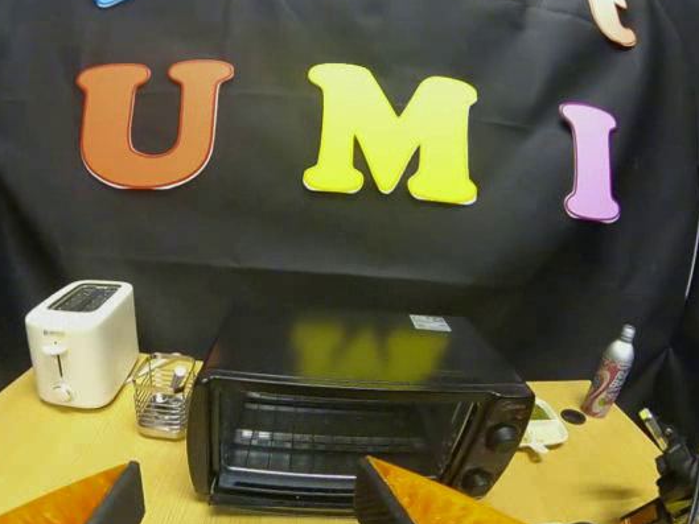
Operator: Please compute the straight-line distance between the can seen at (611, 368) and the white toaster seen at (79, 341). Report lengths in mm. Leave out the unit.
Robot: 775
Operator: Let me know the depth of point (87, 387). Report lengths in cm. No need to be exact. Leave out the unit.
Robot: 44
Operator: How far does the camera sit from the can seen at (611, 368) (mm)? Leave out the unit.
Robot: 569
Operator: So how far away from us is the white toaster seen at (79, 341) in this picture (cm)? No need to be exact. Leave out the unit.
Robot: 42
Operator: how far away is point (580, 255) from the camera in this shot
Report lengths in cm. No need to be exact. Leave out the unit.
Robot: 80
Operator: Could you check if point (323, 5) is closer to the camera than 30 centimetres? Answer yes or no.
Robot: No.
